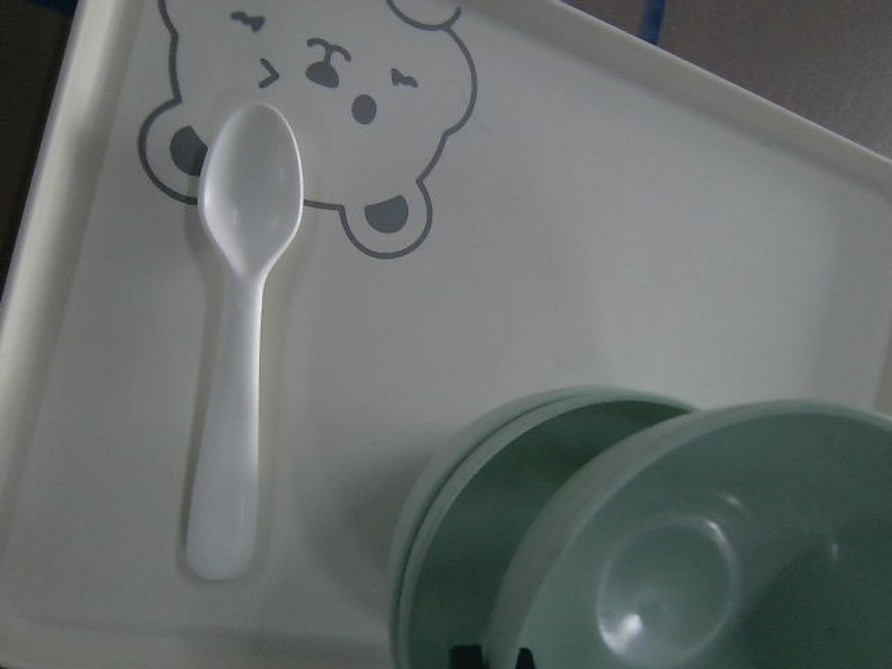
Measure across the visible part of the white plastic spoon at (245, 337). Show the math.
True size ~ 16.1 cm
Endpoints: (237, 575), (254, 105)
Size in pixels = sqrt((254 - 237)**2 + (575 - 105)**2) = 470 px
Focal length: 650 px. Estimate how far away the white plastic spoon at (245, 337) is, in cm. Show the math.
Depth = focal length * true size / size in pixels = 650 * 16.1 / 470 = 22.3 cm
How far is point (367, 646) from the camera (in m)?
0.246
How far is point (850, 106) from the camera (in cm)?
31.5
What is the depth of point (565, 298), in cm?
26.7
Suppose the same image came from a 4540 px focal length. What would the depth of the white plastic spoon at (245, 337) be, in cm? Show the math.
Depth = focal length * true size / size in pixels = 4540 * 16.1 / 470 = 155.5 cm
